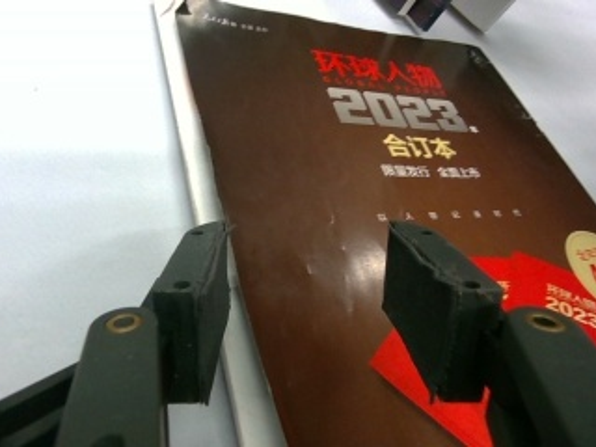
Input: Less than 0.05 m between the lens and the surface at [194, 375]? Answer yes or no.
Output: no
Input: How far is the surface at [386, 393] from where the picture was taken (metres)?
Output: 0.121
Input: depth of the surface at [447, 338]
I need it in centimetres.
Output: 7.6
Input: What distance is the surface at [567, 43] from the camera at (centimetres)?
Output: 36.3
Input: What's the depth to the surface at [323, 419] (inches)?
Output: 4.3
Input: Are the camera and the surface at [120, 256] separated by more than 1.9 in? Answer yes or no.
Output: yes
